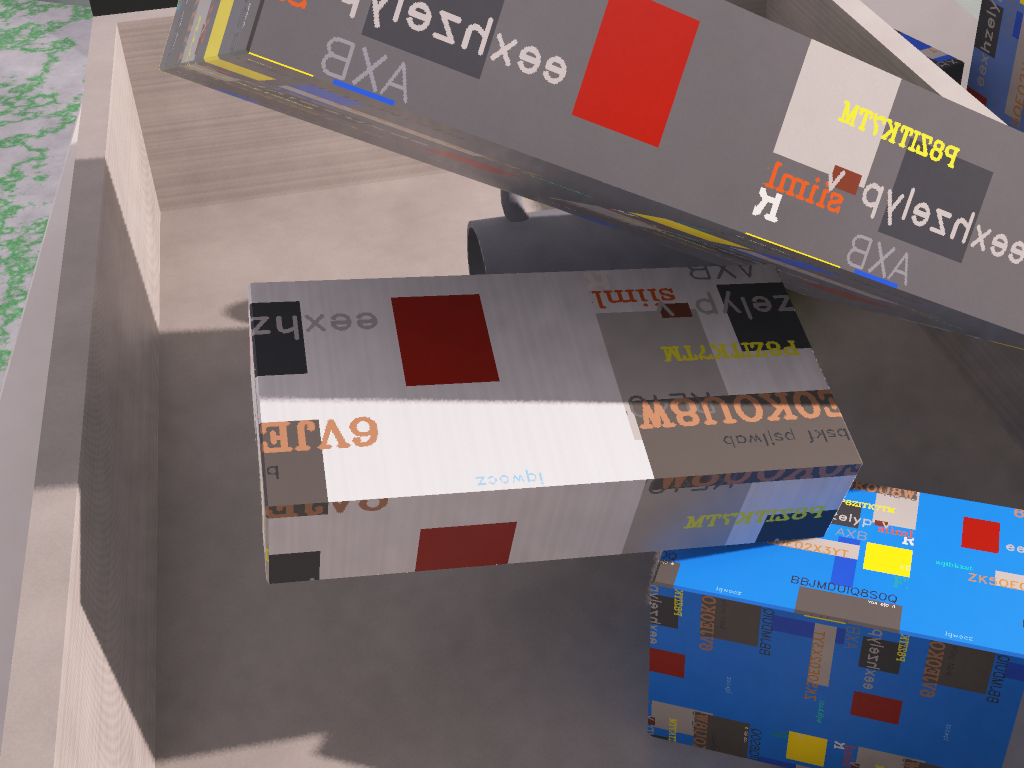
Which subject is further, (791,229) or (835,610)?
(835,610)

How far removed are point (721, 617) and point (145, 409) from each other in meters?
0.290

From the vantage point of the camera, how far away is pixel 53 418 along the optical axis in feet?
1.427

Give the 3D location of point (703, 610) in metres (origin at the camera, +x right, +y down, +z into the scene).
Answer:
(0.061, 0.072, 0.419)

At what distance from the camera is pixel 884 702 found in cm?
41.8

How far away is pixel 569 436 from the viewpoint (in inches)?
15.57

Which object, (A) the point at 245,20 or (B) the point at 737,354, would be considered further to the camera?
(B) the point at 737,354

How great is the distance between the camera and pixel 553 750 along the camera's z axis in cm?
46.2

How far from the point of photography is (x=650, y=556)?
537mm

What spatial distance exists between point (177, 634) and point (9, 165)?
8.902 ft

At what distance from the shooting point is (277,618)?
0.518 meters

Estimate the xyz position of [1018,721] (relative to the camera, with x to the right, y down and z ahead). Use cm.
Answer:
(17.7, 11.8, 46.3)

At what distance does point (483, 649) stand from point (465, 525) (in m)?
0.126

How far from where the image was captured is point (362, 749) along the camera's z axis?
466 mm

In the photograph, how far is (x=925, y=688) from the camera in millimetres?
409

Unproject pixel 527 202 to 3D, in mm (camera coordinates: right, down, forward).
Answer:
(9, -107, 777)

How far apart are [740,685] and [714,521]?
0.061m

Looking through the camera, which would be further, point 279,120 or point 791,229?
point 279,120

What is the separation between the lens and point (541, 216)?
0.625 metres

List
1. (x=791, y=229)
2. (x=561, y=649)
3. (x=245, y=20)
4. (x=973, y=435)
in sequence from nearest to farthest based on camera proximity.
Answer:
(x=245, y=20) → (x=791, y=229) → (x=561, y=649) → (x=973, y=435)

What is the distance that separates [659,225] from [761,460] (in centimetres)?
9.7

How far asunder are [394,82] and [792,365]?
0.173m

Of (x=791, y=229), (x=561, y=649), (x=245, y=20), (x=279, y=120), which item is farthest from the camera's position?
(x=279, y=120)
